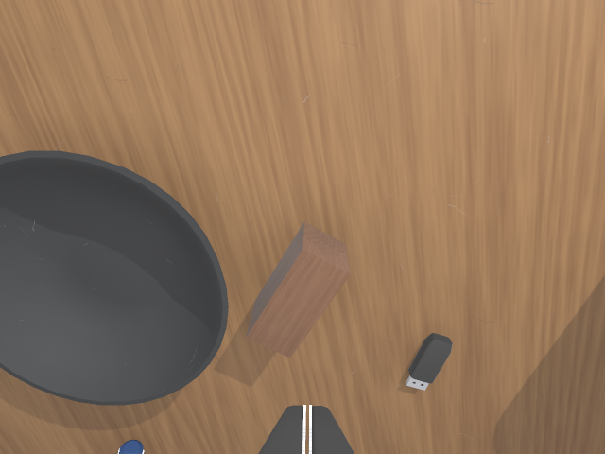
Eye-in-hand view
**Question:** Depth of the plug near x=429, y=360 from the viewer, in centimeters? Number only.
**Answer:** 26.2

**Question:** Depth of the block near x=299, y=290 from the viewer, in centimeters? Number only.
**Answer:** 21.0

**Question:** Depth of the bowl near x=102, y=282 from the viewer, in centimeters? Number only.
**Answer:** 25.1

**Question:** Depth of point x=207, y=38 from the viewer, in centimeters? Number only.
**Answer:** 19.8

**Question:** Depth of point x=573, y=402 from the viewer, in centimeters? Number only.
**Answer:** 28.5

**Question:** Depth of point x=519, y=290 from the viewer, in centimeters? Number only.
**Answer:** 25.0

